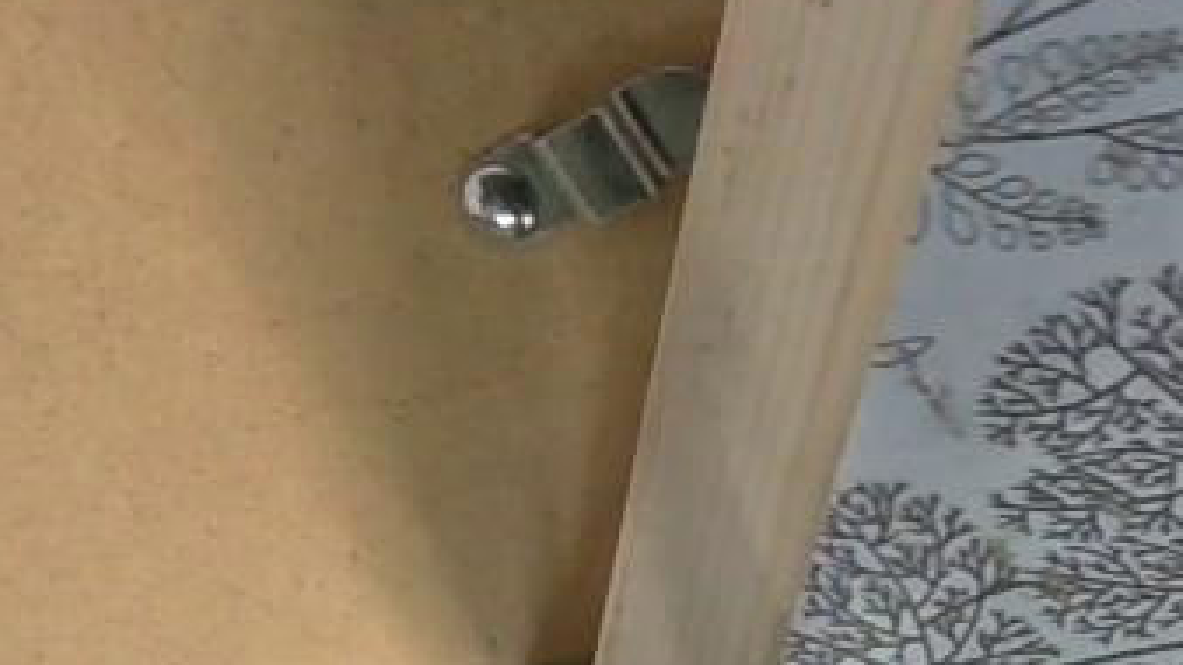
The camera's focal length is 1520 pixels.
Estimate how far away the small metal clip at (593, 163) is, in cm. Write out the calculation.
True size ≈ 2.1 cm
Endpoints: (473, 223), (702, 109)
Apparent size = √((702 − 473)² + (223 − 109)²) = 256 px
Distance from the camera = focal length × true size / apparent size = 1520 × 2.1 / 256 = 12.5 cm
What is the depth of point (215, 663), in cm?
15.5
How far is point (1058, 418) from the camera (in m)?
0.131
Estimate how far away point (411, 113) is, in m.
0.116
